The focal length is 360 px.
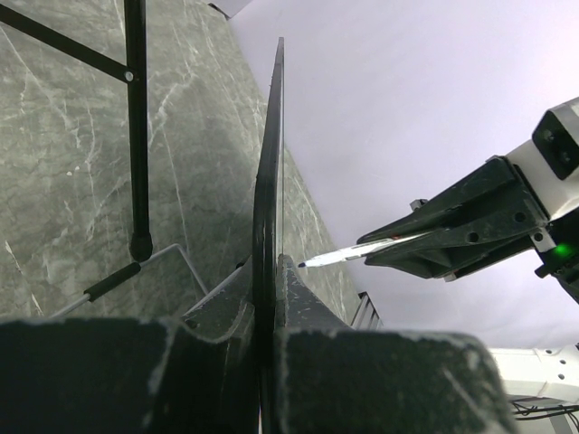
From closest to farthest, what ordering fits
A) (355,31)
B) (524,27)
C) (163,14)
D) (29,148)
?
(29,148), (163,14), (524,27), (355,31)

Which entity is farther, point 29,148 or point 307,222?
point 307,222

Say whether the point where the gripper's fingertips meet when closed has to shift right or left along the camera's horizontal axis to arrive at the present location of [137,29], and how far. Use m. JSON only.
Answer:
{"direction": "left", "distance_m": 0.092}

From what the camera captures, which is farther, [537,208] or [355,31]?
[355,31]

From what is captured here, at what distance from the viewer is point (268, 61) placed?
79.3 cm

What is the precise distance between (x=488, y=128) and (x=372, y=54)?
0.882 feet

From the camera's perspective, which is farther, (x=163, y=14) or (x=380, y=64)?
(x=380, y=64)

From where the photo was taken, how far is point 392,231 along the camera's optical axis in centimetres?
27.0

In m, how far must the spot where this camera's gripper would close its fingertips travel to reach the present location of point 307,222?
0.552

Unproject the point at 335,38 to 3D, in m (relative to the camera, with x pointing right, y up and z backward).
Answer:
(0.098, 0.377, -0.733)

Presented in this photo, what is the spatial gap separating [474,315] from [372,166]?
0.385 meters

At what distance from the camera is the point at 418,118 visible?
70.7cm

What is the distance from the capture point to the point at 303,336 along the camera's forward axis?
34 millimetres

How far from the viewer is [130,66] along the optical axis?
23.8 centimetres

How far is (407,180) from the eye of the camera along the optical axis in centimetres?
73.7

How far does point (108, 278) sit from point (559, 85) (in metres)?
0.760

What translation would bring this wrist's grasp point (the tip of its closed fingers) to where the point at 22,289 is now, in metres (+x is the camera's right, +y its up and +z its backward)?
(-0.173, -0.030, -0.086)

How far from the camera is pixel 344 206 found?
79.5 centimetres

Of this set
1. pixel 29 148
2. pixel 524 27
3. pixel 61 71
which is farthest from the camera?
pixel 524 27

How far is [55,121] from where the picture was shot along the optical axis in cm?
30.7

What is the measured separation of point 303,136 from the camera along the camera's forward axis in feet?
2.614

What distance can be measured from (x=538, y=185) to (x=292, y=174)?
0.522 meters

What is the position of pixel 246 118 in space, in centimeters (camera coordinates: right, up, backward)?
(-7.7, 18.5, -65.3)

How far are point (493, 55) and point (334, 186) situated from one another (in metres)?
0.387

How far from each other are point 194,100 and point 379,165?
1.339 ft

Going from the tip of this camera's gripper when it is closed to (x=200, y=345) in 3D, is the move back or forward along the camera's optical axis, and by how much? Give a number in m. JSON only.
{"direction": "back", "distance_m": 0.107}

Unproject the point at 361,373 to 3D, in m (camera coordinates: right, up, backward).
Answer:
(0.007, -0.014, -0.032)
